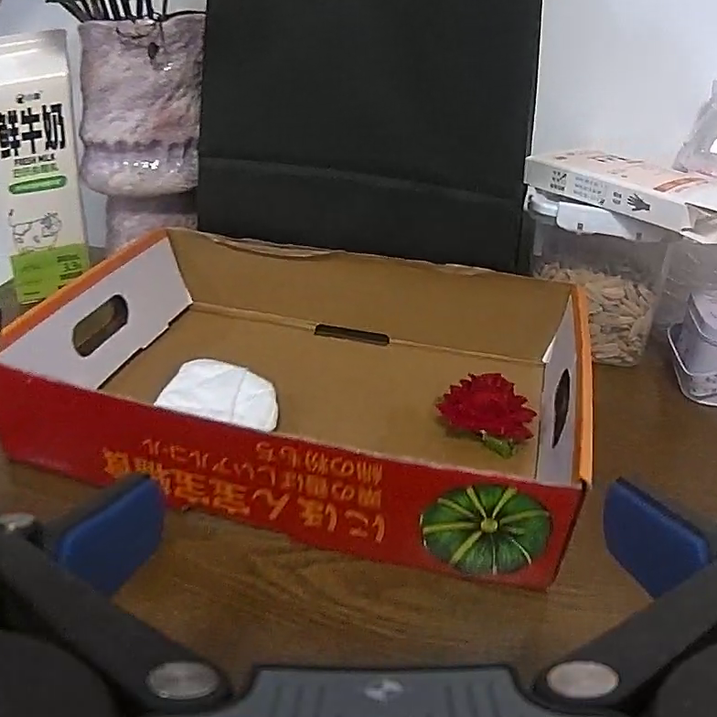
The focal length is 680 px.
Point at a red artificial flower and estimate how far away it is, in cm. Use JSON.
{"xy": [486, 402], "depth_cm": 39.3}
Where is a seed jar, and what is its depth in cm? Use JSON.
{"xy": [604, 294], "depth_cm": 47.6}
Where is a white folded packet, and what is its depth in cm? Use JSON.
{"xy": [220, 390], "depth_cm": 41.7}
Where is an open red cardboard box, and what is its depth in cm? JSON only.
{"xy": [294, 498], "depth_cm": 30.5}
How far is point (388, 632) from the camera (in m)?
0.28
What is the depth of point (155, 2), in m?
0.56
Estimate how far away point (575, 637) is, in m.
0.28
